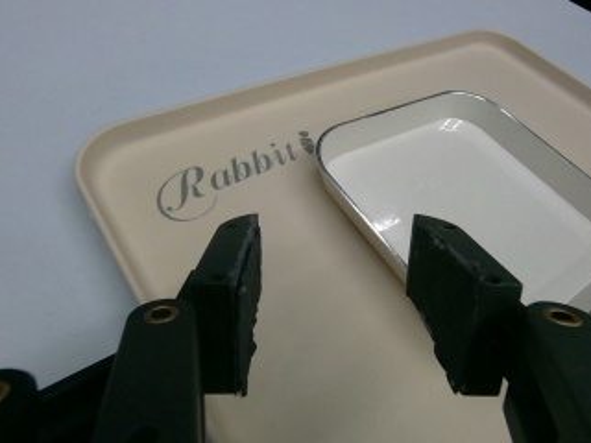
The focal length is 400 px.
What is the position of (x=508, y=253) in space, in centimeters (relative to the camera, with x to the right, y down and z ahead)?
(11.7, 1.8, 21.7)

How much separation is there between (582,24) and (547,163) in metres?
0.304

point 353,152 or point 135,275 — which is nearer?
point 135,275

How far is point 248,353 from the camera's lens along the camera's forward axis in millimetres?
84

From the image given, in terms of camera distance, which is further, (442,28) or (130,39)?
(442,28)

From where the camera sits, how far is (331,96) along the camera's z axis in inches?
11.01

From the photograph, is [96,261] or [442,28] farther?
[442,28]

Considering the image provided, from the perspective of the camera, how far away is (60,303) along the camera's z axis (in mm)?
166

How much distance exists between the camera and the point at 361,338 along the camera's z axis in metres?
0.175

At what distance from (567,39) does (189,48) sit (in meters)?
0.381

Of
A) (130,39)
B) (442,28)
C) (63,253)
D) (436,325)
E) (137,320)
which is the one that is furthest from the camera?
(442,28)

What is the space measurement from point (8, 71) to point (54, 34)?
50 mm

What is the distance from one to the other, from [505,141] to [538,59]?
0.133 metres

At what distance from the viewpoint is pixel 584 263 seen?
0.727 feet

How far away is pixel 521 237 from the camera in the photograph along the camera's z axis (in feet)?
0.742

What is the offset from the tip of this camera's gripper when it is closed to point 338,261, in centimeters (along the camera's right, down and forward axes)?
(1.0, 1.3, 8.6)

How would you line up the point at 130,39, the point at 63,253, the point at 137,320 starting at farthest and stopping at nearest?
the point at 130,39 > the point at 63,253 > the point at 137,320

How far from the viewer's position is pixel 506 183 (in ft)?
0.827

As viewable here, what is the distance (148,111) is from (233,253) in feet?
0.642

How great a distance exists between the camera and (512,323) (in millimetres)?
72

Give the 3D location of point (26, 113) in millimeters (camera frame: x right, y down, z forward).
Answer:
(-155, -62, 230)

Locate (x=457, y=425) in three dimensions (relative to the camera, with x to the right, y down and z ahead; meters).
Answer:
(0.065, 0.082, 0.158)

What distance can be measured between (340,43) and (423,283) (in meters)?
0.291

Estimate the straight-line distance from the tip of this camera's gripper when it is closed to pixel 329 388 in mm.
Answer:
77

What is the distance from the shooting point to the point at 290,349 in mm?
167

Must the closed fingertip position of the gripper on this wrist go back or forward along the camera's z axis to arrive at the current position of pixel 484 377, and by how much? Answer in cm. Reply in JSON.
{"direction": "back", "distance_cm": 3.7}

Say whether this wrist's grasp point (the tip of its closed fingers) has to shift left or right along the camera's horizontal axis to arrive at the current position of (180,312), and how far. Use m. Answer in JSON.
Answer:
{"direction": "left", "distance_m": 0.032}
